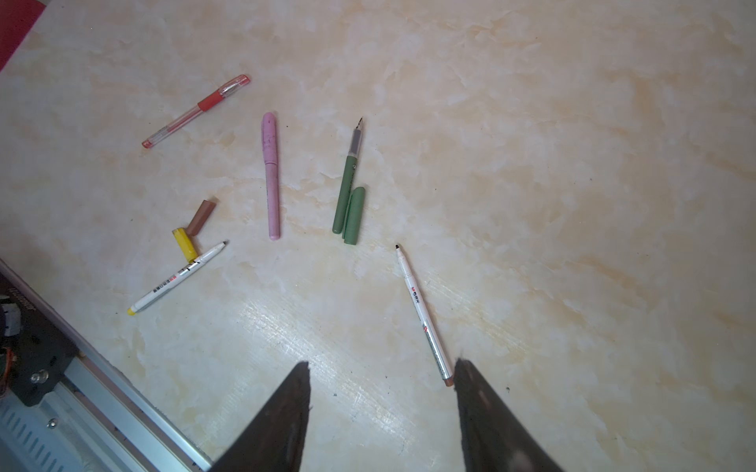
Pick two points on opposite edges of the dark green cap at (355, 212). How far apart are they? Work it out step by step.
True size ≈ 5.7 cm
Opposite edges: (349, 244), (360, 187)
Size in the image = √((360 − 349)² + (244 − 187)²) = 58 px
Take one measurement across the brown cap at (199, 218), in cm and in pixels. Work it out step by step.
True size ≈ 4.5 cm
Opposite edges: (188, 236), (211, 201)
Size in the image = √((211 − 188)² + (236 − 201)²) = 42 px
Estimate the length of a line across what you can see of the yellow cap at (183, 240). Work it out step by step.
True size ≈ 3.8 cm
Opposite edges: (177, 228), (193, 259)
Size in the image = √((193 − 177)² + (259 − 228)²) = 35 px
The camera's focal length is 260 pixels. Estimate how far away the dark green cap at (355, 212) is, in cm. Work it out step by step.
Depth = focal length × true size ÷ size in the image = 260 × 5.7 ÷ 58 = 25.6 cm
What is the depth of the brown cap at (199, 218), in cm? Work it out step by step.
Depth = focal length × true size ÷ size in the image = 260 × 4.5 ÷ 42 = 27.9 cm
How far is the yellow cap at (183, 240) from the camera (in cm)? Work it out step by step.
Depth = focal length × true size ÷ size in the image = 260 × 3.8 ÷ 35 = 28.2 cm
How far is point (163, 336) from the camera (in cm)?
29.5
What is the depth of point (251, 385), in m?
0.276
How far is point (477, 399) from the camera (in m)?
0.074
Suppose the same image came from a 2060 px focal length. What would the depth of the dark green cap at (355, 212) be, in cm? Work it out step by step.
Depth = focal length × true size ÷ size in the image = 2060 × 5.7 ÷ 58 = 202.4 cm
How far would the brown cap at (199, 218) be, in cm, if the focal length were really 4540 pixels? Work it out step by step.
Depth = focal length × true size ÷ size in the image = 4540 × 4.5 ÷ 42 = 486.4 cm
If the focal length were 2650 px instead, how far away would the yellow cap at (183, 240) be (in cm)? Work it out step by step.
Depth = focal length × true size ÷ size in the image = 2650 × 3.8 ÷ 35 = 287.7 cm
